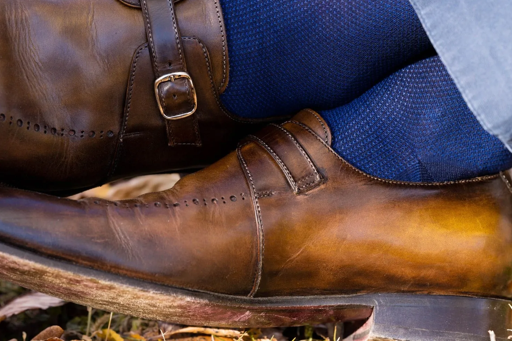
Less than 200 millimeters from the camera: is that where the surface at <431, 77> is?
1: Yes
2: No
2
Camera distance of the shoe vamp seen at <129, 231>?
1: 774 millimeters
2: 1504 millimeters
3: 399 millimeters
3
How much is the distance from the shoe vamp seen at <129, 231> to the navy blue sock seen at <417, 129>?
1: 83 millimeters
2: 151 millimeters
2
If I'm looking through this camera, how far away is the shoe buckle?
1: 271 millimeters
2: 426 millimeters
2
